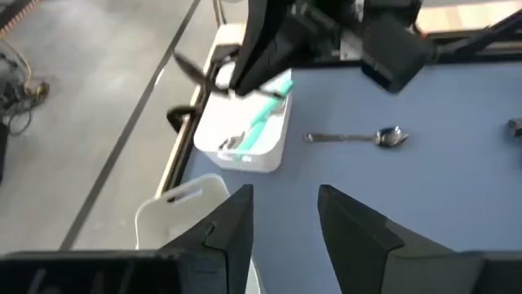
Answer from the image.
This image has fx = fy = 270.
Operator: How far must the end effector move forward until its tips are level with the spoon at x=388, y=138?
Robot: Approx. 32.9 centimetres
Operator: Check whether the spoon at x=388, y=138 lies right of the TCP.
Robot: Yes
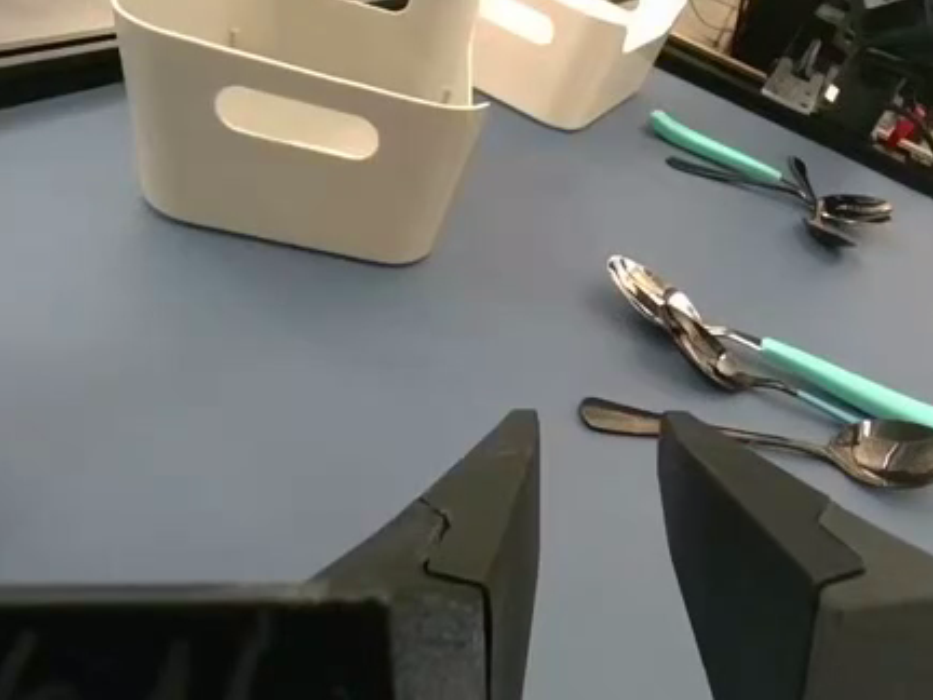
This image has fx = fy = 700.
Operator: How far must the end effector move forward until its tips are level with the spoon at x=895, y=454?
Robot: Approx. 17.1 centimetres
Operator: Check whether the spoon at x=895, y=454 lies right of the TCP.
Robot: Yes
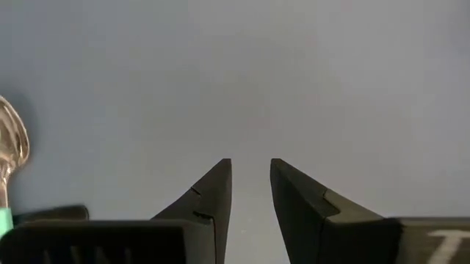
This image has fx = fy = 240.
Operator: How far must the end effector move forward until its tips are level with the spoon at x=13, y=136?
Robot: Approx. 4.8 centimetres
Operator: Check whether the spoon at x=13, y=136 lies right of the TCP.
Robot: No
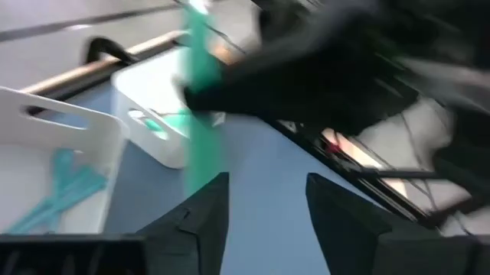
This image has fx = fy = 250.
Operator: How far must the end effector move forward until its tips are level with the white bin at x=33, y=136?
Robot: Approx. 15.2 centimetres
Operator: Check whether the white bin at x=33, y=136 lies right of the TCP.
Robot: No
